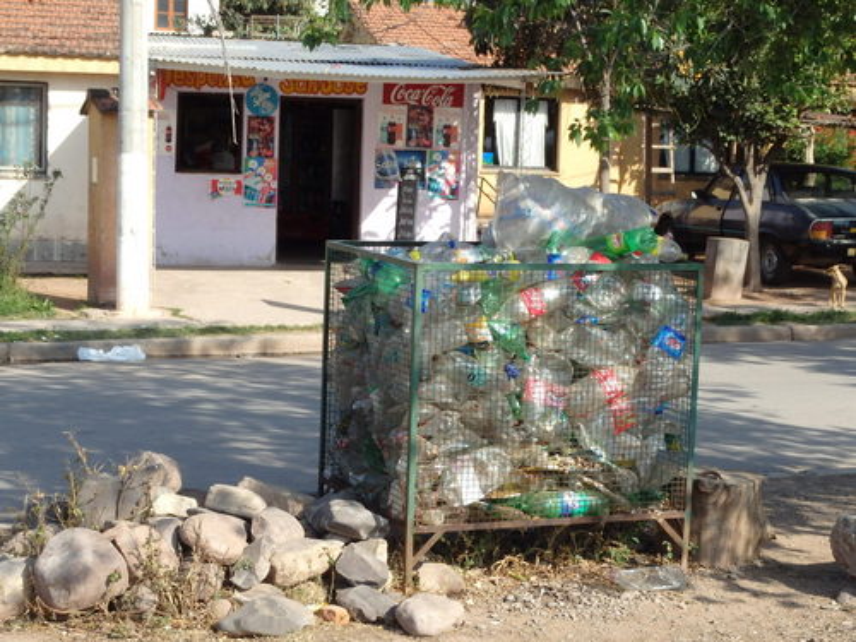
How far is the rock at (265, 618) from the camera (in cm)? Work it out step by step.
Opposite edges: (219, 622), (313, 621)
True span ≈ 37.9 cm
Span in pixels = √((313 − 219)² + (622 − 621)²) = 94 px
Focal length ≈ 1440 px
Depth = focal length × true span ÷ span in pixels = 1440 × 37.9 ÷ 94 = 580.6 cm
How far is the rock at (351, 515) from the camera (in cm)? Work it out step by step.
Opposite edges: (305, 511), (388, 530)
True span ≈ 37.8 cm
Span in pixels = √((388 − 305)² + (530 − 511)²) = 85 px
Depth = focal length × true span ÷ span in pixels = 1440 × 37.8 ÷ 85 = 640.4 cm
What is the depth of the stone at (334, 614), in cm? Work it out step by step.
Opposite edges: (314, 611), (350, 620)
True span ≈ 15.7 cm
Span in pixels = √((350 − 314)² + (620 − 611)²) = 37 px
Depth = focal length × true span ÷ span in pixels = 1440 × 15.7 ÷ 37 = 611.0 cm
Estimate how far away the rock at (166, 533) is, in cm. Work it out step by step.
Opposite edges: (149, 520), (180, 555)
True span ≈ 19.8 cm
Span in pixels = √((180 − 149)² + (555 − 520)²) = 47 px
Depth = focal length × true span ÷ span in pixels = 1440 × 19.8 ÷ 47 = 606.6 cm
